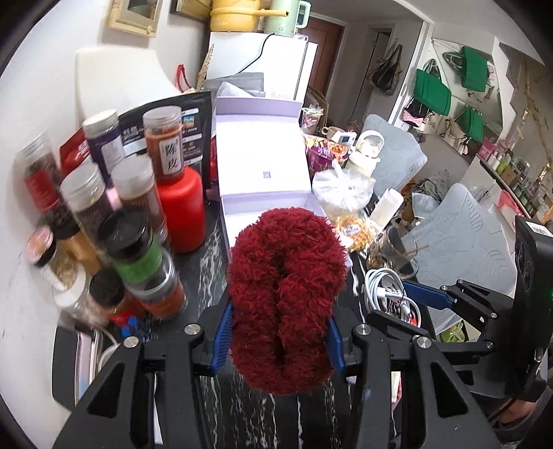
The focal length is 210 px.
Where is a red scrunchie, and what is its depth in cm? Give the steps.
Pixel: (287, 276)
Edges: (231, 301), (334, 301)
Size in the image = 334 - 231 = 103 px
True size ≈ 4.6 cm
Depth = focal length · true size / size in the image = 210 · 4.6 / 103 = 9.4 cm
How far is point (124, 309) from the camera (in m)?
0.239
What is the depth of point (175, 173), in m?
0.300
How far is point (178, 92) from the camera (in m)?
0.466
